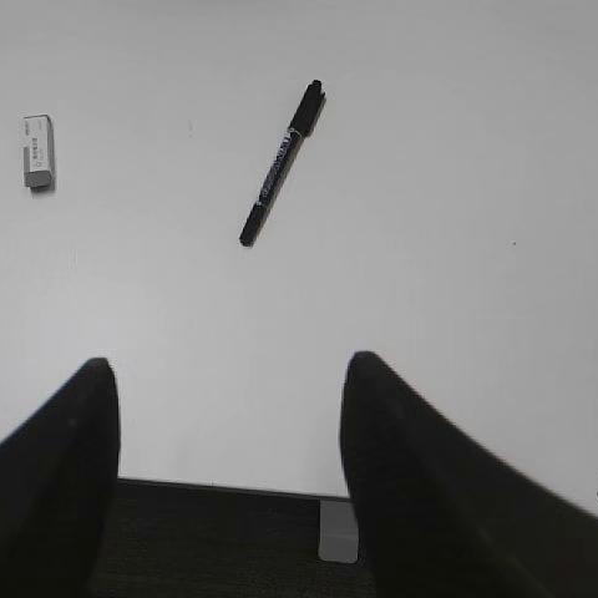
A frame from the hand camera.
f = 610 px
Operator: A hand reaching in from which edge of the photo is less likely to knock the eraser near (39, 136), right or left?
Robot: right
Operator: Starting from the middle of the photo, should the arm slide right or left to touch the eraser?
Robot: left
